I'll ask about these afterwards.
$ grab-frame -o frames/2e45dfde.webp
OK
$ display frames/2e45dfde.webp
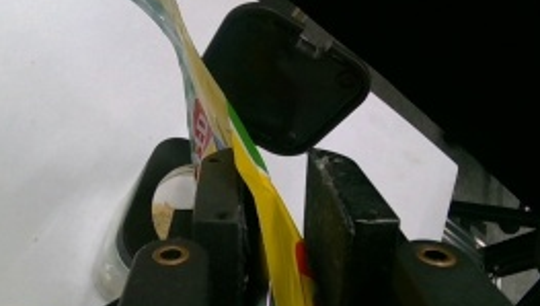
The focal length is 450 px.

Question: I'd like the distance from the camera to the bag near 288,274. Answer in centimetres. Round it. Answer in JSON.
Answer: {"estimate_cm": 9}

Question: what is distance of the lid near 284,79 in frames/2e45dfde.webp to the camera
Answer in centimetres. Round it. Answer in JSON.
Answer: {"estimate_cm": 21}

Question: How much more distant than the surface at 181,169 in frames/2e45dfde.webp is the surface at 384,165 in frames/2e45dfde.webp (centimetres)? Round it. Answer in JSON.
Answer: {"estimate_cm": 21}

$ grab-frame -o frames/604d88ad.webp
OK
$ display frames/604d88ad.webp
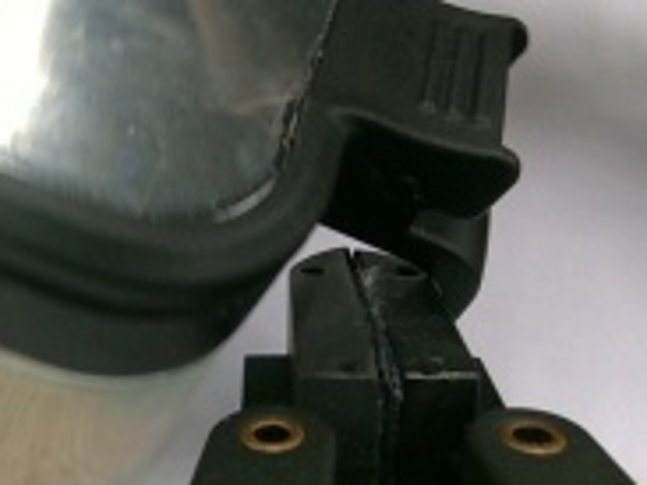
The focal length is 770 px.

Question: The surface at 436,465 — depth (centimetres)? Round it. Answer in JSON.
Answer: {"estimate_cm": 8}

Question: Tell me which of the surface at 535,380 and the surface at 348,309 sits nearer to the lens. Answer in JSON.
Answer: {"estimate": "surface at 348,309"}

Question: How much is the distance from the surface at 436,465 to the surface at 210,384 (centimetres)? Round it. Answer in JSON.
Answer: {"estimate_cm": 8}

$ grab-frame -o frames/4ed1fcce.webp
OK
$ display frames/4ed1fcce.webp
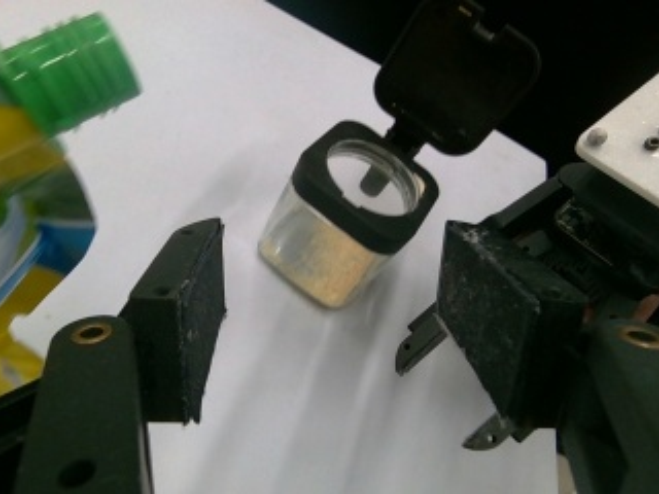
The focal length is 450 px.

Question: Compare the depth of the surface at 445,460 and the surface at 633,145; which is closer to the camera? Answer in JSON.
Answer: {"estimate": "surface at 633,145"}

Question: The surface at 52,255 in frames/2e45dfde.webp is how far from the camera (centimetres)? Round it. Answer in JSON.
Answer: {"estimate_cm": 25}

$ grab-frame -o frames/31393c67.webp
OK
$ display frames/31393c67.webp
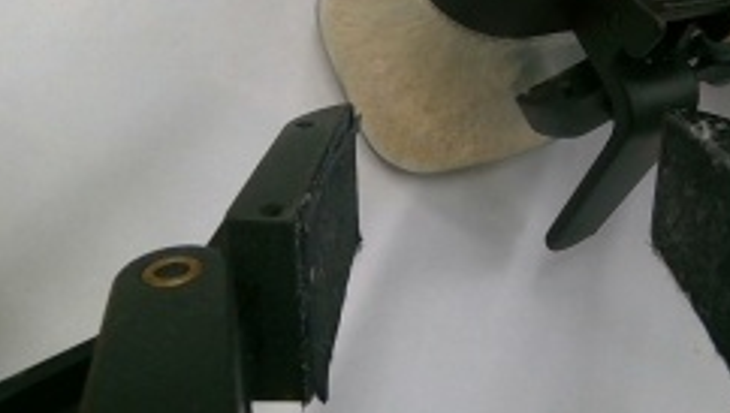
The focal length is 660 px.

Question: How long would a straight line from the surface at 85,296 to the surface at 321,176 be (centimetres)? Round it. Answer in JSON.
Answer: {"estimate_cm": 10}

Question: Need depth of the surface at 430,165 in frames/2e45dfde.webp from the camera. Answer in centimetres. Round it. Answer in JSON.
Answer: {"estimate_cm": 46}

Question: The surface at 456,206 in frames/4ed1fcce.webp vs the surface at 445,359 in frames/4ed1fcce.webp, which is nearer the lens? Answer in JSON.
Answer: {"estimate": "surface at 445,359 in frames/4ed1fcce.webp"}

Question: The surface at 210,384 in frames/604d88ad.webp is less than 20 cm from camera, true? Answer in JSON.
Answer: {"estimate": true}

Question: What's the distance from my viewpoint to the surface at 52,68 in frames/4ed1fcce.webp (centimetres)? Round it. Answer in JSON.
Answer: {"estimate_cm": 7}

